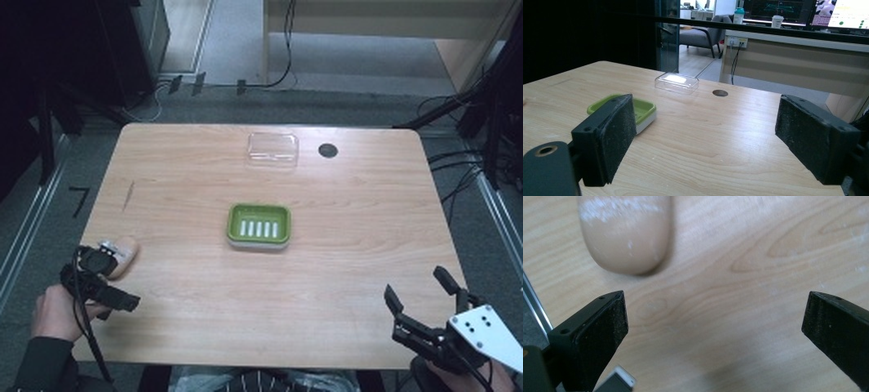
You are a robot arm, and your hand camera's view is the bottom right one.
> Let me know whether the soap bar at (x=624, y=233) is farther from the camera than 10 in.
No
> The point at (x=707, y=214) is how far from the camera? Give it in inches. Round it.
Approximately 5 in
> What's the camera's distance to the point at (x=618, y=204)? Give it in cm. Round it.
Approximately 10 cm
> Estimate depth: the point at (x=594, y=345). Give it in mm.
Approximately 64 mm
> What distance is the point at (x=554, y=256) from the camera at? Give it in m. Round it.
Approximately 0.13 m
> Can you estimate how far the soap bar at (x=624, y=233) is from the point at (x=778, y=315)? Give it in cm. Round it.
Approximately 12 cm
